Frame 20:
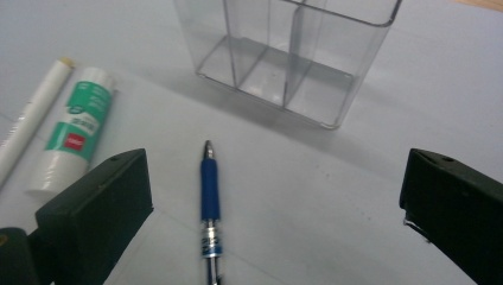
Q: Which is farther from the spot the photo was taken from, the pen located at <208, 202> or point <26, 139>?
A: Point <26, 139>, it's more distant.
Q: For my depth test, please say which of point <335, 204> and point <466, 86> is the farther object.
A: Probably point <466, 86>.
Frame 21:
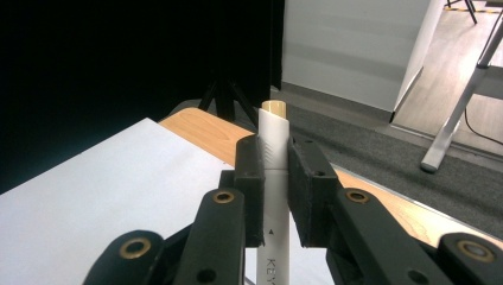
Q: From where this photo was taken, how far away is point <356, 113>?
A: The depth is 1624 mm.
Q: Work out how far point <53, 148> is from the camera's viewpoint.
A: 773 mm, roughly.
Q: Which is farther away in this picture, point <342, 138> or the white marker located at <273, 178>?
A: Point <342, 138>.
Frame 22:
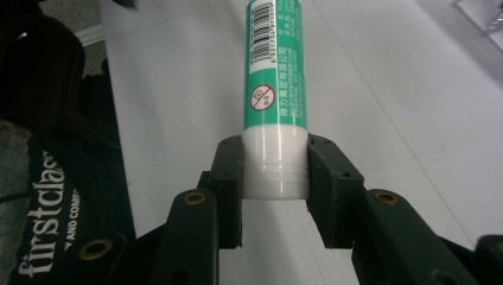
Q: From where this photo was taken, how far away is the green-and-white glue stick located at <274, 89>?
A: The green-and-white glue stick located at <274, 89> sits about 91 mm away.
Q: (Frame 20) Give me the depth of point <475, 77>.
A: 205 mm, roughly.
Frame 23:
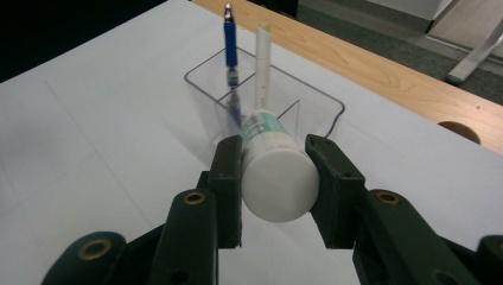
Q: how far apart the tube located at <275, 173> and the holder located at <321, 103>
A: Close to 140 mm.
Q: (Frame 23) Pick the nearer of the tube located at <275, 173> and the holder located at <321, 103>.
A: Going with the tube.
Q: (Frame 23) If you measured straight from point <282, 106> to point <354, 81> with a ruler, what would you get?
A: Around 182 mm, point to point.
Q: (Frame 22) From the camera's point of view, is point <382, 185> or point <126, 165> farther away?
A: My answer is point <126, 165>.
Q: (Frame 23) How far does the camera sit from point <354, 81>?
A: 375 mm or so.
